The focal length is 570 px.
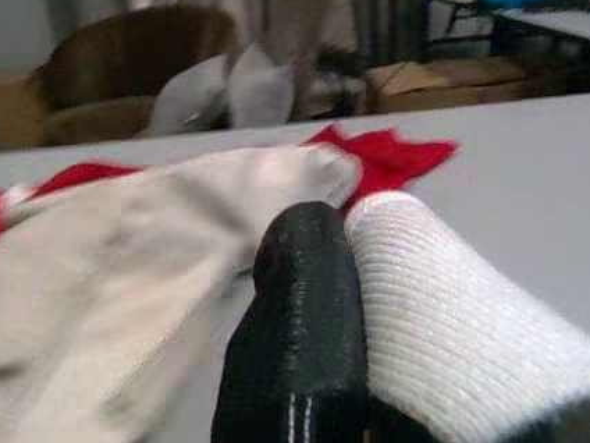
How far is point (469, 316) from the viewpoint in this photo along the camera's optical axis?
0.062 metres

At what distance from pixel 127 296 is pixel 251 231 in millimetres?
103

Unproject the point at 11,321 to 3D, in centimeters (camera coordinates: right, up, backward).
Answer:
(-13.4, -4.7, -27.2)

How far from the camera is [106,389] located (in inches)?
10.08

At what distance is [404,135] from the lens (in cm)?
66.1

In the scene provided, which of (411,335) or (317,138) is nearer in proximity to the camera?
(411,335)

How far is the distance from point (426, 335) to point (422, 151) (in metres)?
0.558

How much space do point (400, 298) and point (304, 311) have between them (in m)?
0.012

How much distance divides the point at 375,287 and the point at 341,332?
1.1 centimetres

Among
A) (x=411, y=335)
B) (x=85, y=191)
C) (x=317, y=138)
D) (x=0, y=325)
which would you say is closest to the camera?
(x=411, y=335)

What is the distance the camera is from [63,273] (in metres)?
0.301

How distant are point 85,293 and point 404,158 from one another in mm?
370

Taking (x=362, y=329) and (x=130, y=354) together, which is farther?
(x=130, y=354)

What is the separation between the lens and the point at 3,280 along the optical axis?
0.953 ft

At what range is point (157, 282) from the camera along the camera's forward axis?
1.039ft

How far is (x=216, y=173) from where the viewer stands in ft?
1.239

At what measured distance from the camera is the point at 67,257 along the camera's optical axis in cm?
31.0

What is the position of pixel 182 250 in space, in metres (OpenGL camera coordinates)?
(-0.065, -0.017, -0.335)

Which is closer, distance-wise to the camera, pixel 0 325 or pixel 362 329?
pixel 362 329

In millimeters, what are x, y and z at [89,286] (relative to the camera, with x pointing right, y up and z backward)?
(-108, -34, -301)

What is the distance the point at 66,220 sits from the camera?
329 mm

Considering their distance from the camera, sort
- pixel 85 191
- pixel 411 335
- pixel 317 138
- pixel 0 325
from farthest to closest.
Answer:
pixel 317 138, pixel 85 191, pixel 0 325, pixel 411 335

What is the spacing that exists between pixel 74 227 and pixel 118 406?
0.116 meters
